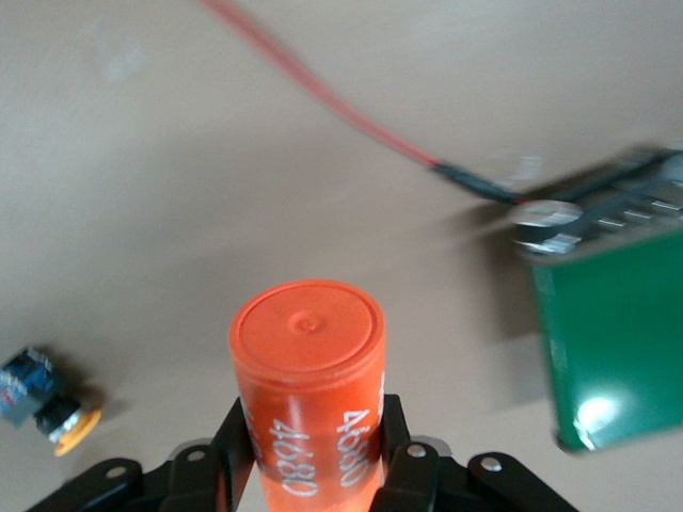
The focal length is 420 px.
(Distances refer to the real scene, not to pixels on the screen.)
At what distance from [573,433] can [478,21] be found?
26.6 centimetres

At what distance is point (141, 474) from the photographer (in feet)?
0.363

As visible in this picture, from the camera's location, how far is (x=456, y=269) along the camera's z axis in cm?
29.6

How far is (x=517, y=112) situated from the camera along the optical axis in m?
0.252

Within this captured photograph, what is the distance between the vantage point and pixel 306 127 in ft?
0.828

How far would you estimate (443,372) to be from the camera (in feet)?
1.095

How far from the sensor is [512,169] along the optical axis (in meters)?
0.267

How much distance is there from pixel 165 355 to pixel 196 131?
0.173m

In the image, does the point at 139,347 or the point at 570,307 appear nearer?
the point at 570,307

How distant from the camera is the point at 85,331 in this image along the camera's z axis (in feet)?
1.009

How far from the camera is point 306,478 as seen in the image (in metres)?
0.126

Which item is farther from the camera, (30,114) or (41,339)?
(41,339)

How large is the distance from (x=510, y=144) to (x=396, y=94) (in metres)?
0.080

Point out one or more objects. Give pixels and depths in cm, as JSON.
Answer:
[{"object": "orange cylinder", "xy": [307, 346], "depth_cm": 11.4}, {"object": "yellow-capped button", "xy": [53, 400], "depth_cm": 31.2}]

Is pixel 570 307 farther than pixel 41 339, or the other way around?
pixel 41 339

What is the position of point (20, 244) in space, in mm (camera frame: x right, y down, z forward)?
(-219, -11, 278)

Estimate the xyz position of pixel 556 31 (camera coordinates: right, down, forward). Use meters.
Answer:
(0.121, -0.131, 0.235)
